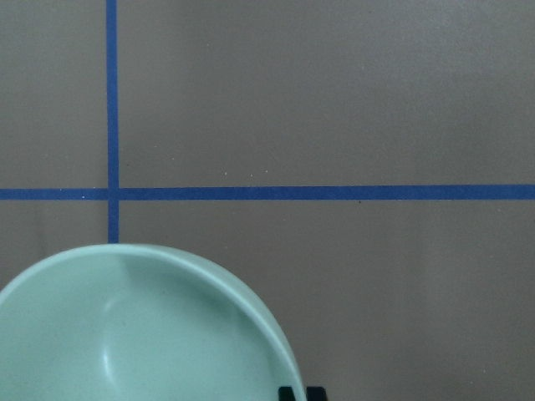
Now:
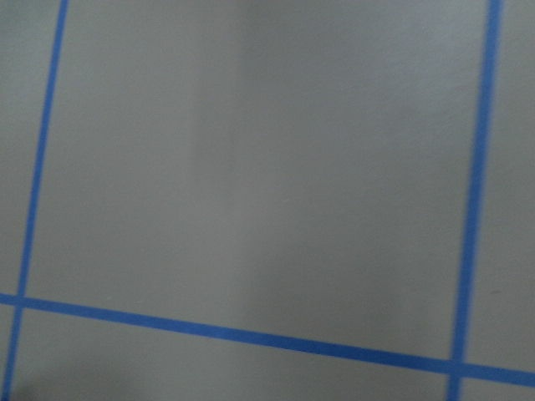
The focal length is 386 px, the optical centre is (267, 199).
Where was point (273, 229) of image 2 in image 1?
[442, 64]
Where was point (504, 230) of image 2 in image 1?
out of view
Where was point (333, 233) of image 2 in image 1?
[521, 57]
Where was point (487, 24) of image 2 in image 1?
out of view
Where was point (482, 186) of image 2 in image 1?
out of view
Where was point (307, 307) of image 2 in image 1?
[494, 149]
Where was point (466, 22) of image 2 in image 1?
out of view
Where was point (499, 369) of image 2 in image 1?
out of view
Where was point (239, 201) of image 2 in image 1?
[394, 38]
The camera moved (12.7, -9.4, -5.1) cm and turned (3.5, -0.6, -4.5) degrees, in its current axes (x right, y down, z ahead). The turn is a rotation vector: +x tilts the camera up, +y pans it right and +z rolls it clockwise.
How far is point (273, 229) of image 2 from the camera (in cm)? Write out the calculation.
In image 1: (442, 64)
Lens distortion: small
Without the rotation = (442, 64) rotated by (-3.5, 0.6, 4.5) degrees = (453, 103)
Disparity in x = 453 - 273 = 180 px
Pixels from centre = 453 - 267 = 186 px
Depth = (focal length · move right - pixels from centre · move ahead) / disparity = (386 · 12.7 - 186 · (-5.1)) / 180 = (4902.2 - (-948.6)) / 180 = 5850.8 / 180 = 32.5 cm
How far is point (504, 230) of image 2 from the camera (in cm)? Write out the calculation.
In image 1: out of view, so can't triangulate
Estimated depth ≈ 28.5 cm
